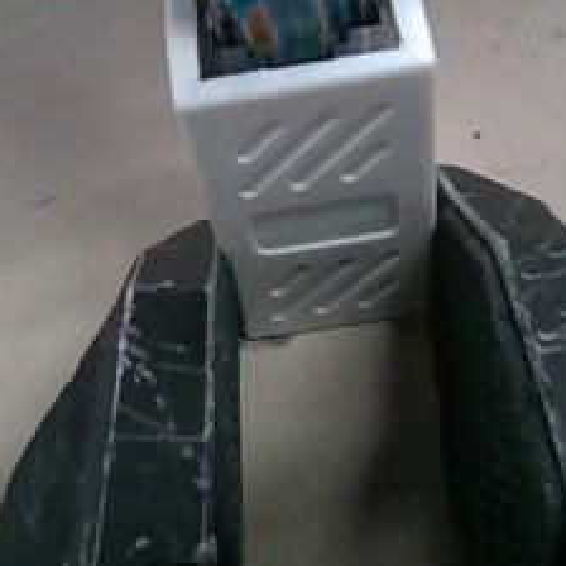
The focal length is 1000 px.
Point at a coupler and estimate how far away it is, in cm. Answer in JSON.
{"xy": [299, 142], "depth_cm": 8.1}
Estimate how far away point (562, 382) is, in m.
0.065
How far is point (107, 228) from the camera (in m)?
0.108
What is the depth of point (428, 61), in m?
0.077
